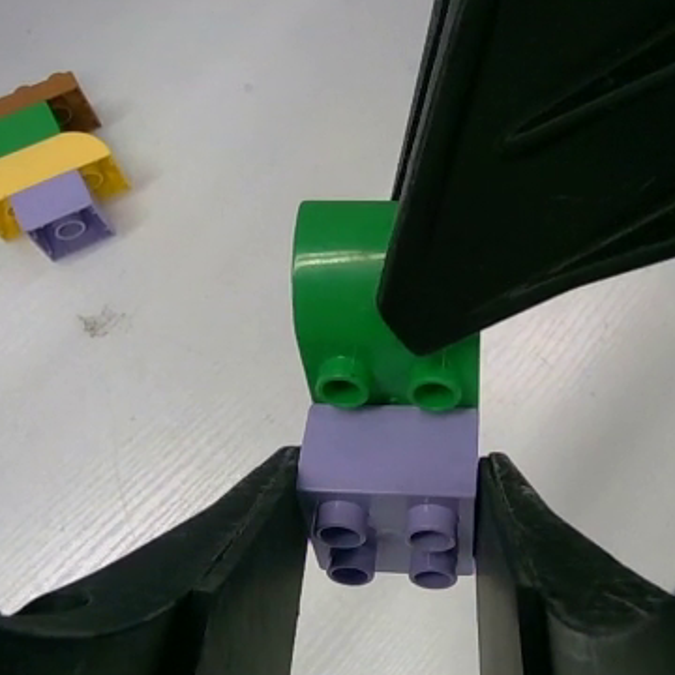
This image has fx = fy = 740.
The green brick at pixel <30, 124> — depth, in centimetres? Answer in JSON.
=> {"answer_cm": 32.0}
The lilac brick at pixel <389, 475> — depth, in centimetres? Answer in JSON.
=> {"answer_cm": 12.4}
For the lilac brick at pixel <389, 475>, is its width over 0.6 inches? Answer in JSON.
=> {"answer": true}
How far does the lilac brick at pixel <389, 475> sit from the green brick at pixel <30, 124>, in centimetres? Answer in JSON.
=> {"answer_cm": 28.6}
